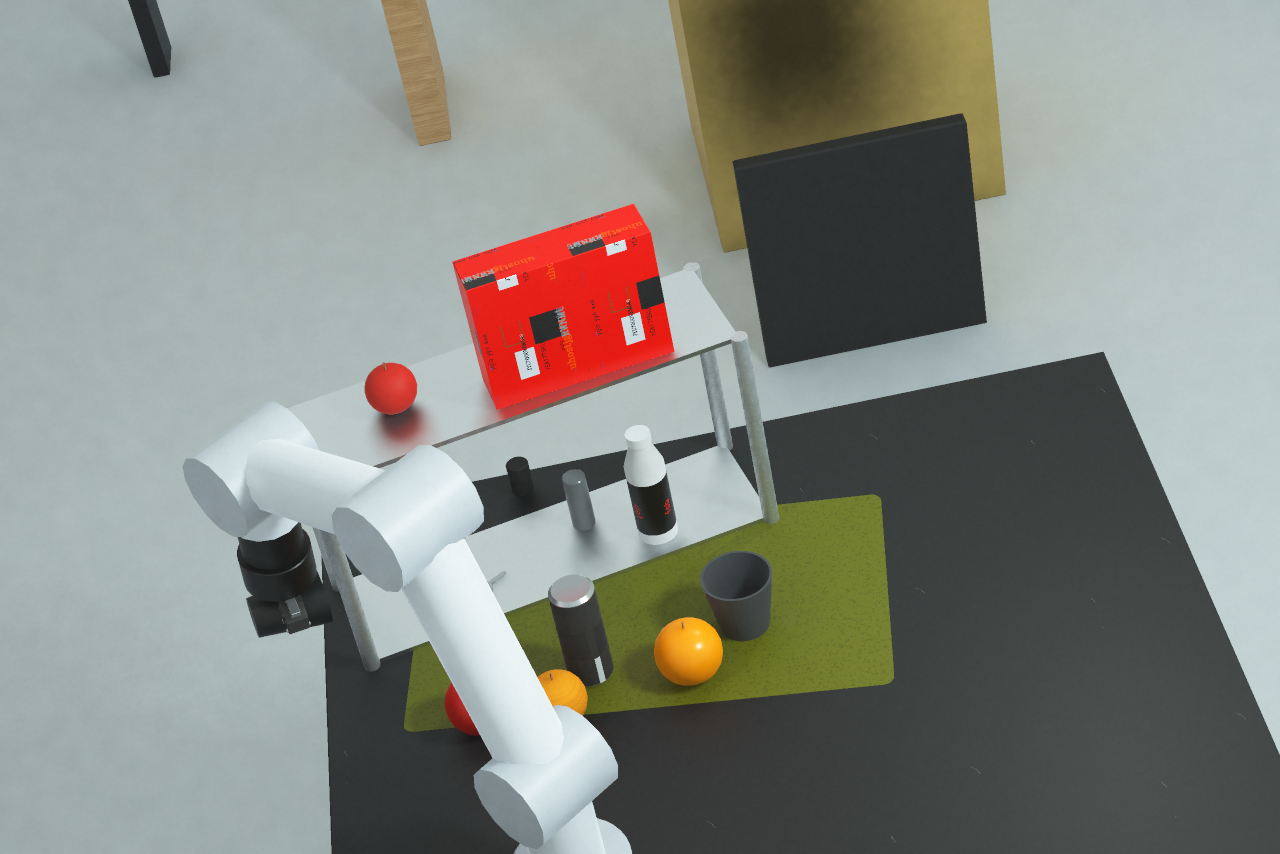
Q: Give me the range from the camera to the can at (581, 629).
A: roughly 9.5 feet
Q: Hey, which is nearer the camera, the cylinder at (520, 476) or pixel (536, 419)?
A: the cylinder at (520, 476)
Q: Can you tell how far pixel (702, 299) is from the camera?
A: roughly 9.9 feet
Q: Quick one: depth of the bottle at (649, 488)?
A: roughly 10.0 feet
Q: Of pixel (1097, 104) and pixel (582, 465), which has the smaller depth?
A: pixel (582, 465)
Q: Between the can at (581, 629) and the cylinder at (520, 476), what's the distance?
A: roughly 1.2 feet
